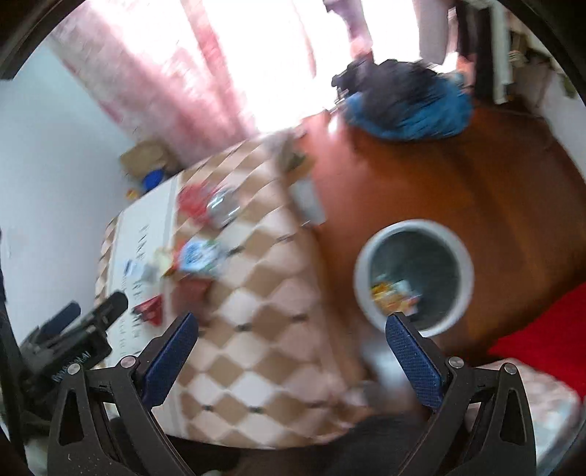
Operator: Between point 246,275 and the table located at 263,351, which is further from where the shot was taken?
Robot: Point 246,275.
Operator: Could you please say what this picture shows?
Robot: It shows a wide-angle view from a gripper of a room with a checkered-topped table holding several small items, next to a round white bin on a reddish-brown floor.
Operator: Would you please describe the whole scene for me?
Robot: A fisheye view looks down on a table with a brown and white checkered top, where several small packages and other items are grouped towards the left. To the right, a round white bin with some litter in it stands on a reddish-brown floor, and a blue bag with dark contents sits farther back. Light curtains hang at the top, and black gripper parts are visible along the bottom and left edges.
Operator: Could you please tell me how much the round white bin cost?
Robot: Sorry, the photo can't show its price.
